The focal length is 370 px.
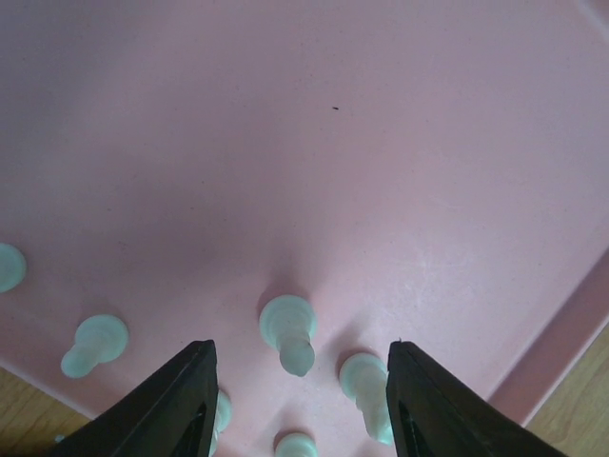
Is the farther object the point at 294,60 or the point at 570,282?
the point at 570,282

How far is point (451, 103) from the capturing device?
0.13 metres

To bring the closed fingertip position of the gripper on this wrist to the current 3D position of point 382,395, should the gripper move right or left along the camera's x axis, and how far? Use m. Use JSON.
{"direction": "right", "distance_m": 0.026}

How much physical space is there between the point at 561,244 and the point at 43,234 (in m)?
0.19

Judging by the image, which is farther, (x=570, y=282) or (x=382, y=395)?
(x=570, y=282)

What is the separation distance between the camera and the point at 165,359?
0.421ft

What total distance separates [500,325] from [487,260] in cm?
2.7

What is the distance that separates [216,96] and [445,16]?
3.32 inches

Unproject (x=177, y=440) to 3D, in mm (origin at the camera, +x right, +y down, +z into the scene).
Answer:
(-22, 38, 66)

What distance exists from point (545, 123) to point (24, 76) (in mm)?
178

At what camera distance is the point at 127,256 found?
123 millimetres

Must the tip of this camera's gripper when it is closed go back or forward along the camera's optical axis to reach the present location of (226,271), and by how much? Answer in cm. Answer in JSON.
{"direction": "forward", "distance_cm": 3.3}

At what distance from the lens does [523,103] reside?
0.444ft

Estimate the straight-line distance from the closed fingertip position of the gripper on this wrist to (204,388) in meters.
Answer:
0.03

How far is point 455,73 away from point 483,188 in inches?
1.68

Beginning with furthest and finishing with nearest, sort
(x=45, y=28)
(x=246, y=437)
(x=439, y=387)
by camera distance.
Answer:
1. (x=246, y=437)
2. (x=45, y=28)
3. (x=439, y=387)

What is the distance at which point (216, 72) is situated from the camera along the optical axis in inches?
4.76

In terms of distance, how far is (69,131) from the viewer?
0.12 metres

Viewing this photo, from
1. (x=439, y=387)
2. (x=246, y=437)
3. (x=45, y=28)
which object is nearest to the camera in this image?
(x=439, y=387)

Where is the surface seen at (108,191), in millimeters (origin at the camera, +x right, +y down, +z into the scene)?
(-63, -13, 120)

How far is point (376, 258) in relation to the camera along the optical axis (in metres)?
0.14

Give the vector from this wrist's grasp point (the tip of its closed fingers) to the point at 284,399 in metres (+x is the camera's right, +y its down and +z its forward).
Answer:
(-0.007, 0.027, 0.040)

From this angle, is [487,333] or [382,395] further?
[487,333]

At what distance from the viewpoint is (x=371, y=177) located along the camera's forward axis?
131 millimetres

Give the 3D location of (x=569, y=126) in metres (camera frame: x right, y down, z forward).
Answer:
(0.101, -0.039, 0.139)

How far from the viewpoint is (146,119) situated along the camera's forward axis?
0.392 feet

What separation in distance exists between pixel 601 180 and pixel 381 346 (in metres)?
0.11
